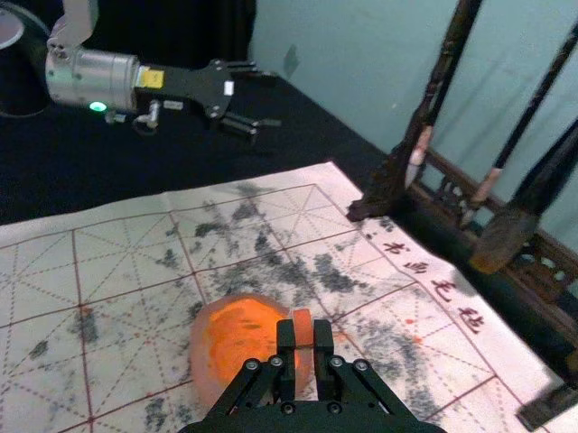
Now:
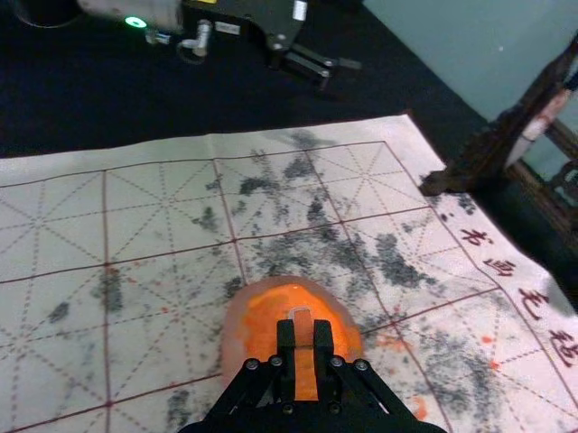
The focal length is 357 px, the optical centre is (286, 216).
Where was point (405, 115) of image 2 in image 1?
[330, 162]
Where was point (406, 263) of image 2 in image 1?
[341, 274]
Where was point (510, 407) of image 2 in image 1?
[434, 370]
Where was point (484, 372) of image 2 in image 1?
[410, 346]
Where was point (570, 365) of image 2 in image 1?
[477, 332]
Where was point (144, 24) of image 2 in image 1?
[105, 108]
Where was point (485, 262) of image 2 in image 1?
[405, 265]
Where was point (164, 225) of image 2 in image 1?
[131, 268]
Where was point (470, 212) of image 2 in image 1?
[389, 230]
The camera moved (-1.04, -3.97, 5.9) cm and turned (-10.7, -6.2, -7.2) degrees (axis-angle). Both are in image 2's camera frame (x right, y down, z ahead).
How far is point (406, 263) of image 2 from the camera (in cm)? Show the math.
In image 1: (341, 274)
Lens distortion: small
Corrected for the turn = (341, 274) rotated by (10.7, 6.2, 7.2) degrees = (377, 216)
Parallax in y = 216 − 263 = -47 px
Pixels from centre = 216 − 216 = 0 px
Depth = (focal length × move down − pixels from centre × move ahead) / parallax = (357 × (-3.97) − 0 × 5.9) / (-47) = (-1417.29 − 0) / (-47) = -1417.29 / (-47) = 30.2 cm
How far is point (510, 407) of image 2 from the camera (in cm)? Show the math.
In image 1: (434, 370)
Lens distortion: small
Corrected for the turn = (434, 370) rotated by (10.7, 6.2, 7.2) degrees = (453, 320)
Parallax in y = 320 − 407 = -87 px
Pixels from centre = 320 − 216 = 104 px
Depth = (focal length × move down − pixels from centre × move ahead) / parallax = (357 × (-3.97) − 104 × 5.9) / (-87) = (-1417.29 − 613.6) / (-87) = -2030.89 / (-87) = 23.3 cm
